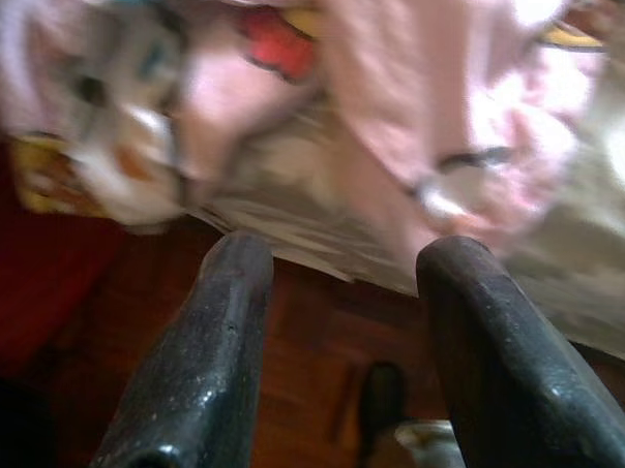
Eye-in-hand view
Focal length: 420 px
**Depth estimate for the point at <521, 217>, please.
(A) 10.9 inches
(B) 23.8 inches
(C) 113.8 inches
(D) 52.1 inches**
(A)

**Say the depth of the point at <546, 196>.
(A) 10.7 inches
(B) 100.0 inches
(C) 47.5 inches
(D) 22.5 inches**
(A)

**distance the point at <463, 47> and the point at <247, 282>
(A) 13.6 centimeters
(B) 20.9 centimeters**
(B)

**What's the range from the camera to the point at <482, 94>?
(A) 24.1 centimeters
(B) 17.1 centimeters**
(A)

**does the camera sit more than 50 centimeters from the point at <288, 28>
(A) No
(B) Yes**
(A)

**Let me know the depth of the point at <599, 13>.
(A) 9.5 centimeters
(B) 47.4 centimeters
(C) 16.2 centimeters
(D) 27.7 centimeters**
(D)

